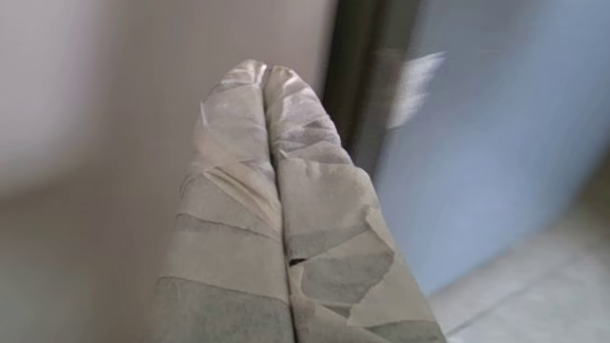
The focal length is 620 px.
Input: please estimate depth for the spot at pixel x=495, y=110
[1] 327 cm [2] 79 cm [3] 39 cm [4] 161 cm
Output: 2
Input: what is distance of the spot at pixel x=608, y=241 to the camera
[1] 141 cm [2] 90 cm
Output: 1
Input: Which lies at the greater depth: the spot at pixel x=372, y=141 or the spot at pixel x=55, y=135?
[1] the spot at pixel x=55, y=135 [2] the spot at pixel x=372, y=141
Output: 2
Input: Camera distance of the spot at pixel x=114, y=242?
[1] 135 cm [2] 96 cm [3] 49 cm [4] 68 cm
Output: 4
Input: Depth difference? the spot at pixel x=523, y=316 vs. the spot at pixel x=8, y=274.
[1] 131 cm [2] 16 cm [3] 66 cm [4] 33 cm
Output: 3
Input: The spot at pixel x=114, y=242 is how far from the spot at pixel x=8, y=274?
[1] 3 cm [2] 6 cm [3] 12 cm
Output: 3
